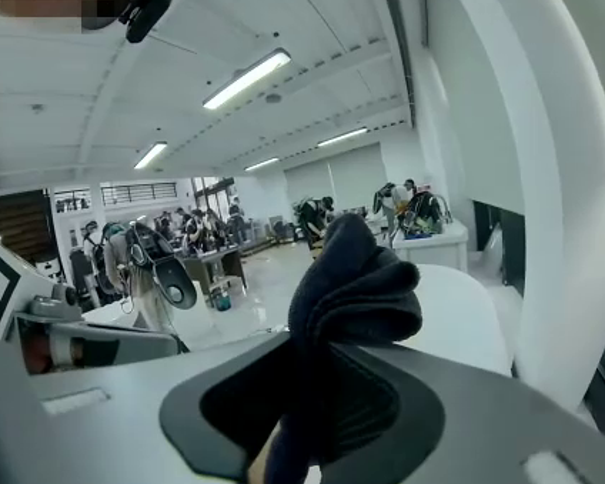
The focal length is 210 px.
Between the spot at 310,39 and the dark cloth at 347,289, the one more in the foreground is the dark cloth at 347,289.
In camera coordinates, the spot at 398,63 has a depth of 2.07 meters.
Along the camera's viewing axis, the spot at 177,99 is 2.28 meters out.
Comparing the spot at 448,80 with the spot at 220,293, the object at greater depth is the spot at 220,293.
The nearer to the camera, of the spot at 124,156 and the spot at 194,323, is the spot at 194,323.
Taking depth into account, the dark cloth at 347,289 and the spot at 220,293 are 3.50 meters apart.
